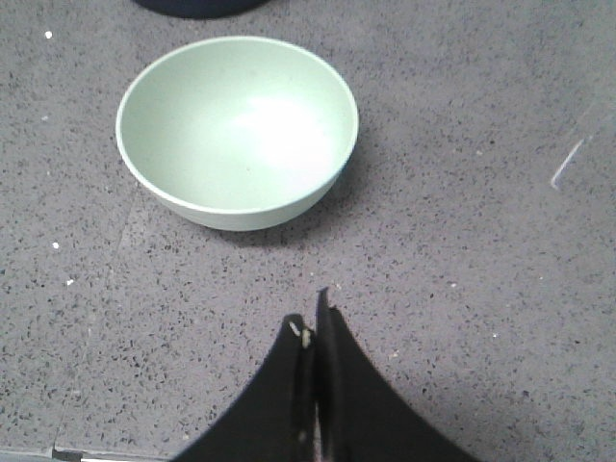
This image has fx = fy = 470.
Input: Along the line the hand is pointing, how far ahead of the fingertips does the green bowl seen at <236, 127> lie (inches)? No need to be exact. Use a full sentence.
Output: In the gripper's forward direction, the gap from the tips to the green bowl seen at <236, 127> measures 9 inches.
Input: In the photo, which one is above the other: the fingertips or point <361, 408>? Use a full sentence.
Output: In the photo, the fingertips are above point <361, 408>.
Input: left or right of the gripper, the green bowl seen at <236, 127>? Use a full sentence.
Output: With the gripper as reference, the green bowl seen at <236, 127> sits to the left.
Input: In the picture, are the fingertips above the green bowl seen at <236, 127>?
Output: No.
